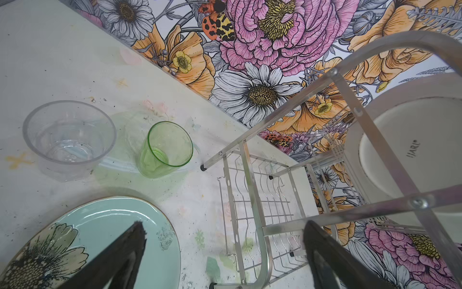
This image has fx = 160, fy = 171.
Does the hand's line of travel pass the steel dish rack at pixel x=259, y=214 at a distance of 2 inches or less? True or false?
False.

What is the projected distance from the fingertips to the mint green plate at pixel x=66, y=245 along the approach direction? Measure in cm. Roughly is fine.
7 centimetres.

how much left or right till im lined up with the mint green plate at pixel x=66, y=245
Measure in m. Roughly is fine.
Left: 0.20 metres.

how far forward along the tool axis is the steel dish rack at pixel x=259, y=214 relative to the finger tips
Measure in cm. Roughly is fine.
12 centimetres.

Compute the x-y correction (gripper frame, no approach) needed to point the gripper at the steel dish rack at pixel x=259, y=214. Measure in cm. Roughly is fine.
Right: 6 centimetres and down: 13 centimetres.

